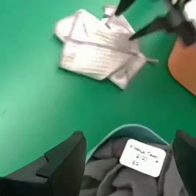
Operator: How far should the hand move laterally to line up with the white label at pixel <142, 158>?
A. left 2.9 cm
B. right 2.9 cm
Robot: B
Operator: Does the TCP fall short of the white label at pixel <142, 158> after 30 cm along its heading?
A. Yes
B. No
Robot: B
